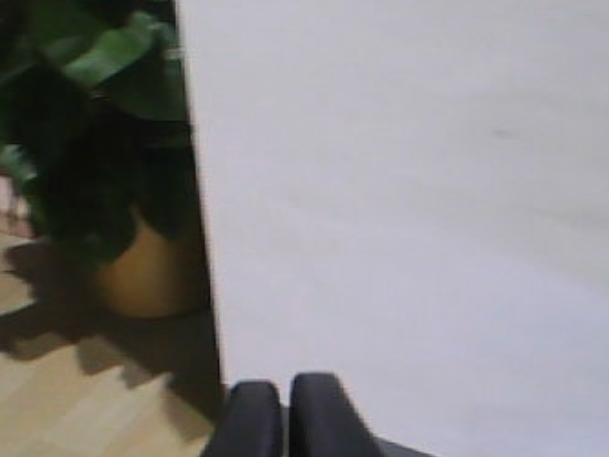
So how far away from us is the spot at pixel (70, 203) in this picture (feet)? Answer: 5 ft
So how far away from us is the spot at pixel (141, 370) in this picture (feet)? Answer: 6 ft
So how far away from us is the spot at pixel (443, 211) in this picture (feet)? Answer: 4 ft
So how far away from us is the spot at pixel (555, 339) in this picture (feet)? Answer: 4 ft
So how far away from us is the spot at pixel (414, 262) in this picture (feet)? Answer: 4 ft
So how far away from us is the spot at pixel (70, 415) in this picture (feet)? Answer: 5 ft
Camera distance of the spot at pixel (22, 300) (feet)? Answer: 6 ft
